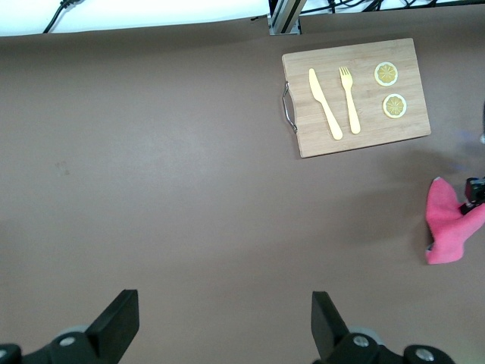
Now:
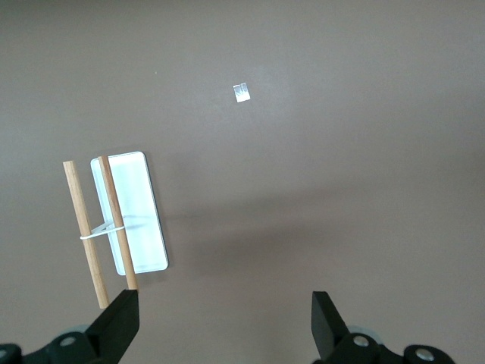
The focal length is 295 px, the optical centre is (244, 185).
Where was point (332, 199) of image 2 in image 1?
[147, 263]
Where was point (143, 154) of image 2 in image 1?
out of view
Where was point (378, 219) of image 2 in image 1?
[189, 280]
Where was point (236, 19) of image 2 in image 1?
[59, 109]
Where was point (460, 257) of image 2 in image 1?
[263, 311]
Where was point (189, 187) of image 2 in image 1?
[9, 255]
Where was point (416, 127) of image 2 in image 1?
[216, 200]
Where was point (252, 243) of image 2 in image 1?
[72, 308]
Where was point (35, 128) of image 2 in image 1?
out of view
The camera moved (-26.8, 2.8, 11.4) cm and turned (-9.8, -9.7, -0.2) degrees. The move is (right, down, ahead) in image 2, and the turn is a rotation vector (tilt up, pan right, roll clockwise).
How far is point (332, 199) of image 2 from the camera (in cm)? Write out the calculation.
Match in image 1: (147, 263)
Lens distortion: small
With the camera's turn undone = (147, 263) rotated by (9.8, 9.7, 0.2) degrees = (202, 209)
Shift in x = 202 − 332 = -130 px
Pixels from centre = 202 − 244 = -42 px
Depth = (focal length × move right − pixels from centre × move ahead) / shift = (295 × (-26.8) − (-42) × 11.4) / (-130) = (-7906 − (-478.8)) / (-130) = -7427.2 / (-130) = 57.1 cm
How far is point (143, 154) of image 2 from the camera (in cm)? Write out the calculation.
Match in image 1: out of view, so can't triangulate
Depth ≈ 56.1 cm
